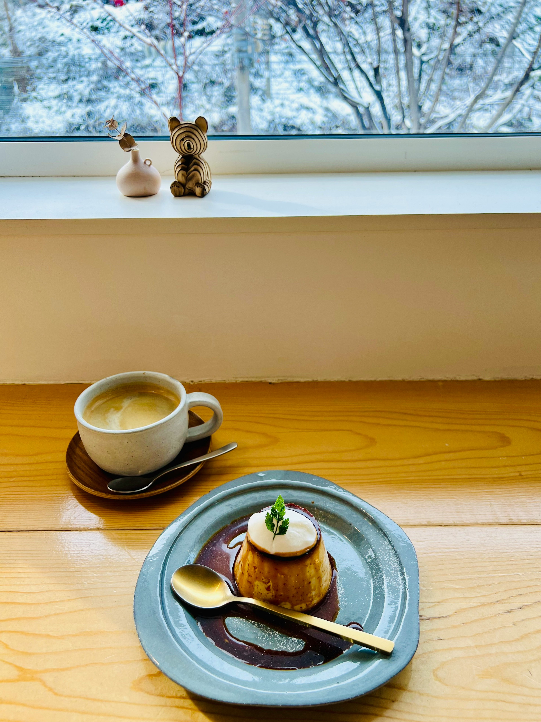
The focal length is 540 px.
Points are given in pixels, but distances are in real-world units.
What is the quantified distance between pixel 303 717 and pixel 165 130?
95 centimetres

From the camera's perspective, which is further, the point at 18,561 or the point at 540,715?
the point at 18,561

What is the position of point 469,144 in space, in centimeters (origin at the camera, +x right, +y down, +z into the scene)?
(38, -41, 104)

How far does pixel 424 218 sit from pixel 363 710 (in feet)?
2.07

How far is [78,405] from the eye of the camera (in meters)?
0.68

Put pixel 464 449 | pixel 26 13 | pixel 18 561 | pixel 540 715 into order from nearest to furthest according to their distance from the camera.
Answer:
1. pixel 540 715
2. pixel 18 561
3. pixel 464 449
4. pixel 26 13

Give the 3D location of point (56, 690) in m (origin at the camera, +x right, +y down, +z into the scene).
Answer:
(-0.19, 0.29, 0.48)

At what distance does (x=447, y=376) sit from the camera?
93cm

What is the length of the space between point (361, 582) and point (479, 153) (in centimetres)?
85

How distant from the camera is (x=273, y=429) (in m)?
0.80

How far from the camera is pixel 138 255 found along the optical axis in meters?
0.83

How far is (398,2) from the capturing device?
97 cm

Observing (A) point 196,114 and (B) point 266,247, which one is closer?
(B) point 266,247

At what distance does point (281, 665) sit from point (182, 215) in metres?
0.60

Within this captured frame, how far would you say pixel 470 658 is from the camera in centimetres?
50

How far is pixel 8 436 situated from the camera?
0.79m

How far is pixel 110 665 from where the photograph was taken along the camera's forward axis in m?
0.50

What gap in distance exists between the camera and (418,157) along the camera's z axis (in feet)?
3.42

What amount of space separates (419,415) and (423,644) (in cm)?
38

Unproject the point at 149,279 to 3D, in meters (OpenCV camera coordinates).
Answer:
(-0.19, -0.13, 0.84)

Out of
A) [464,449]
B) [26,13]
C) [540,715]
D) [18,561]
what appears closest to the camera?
[540,715]

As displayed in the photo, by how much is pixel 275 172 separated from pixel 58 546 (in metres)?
0.75

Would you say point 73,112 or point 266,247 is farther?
point 73,112
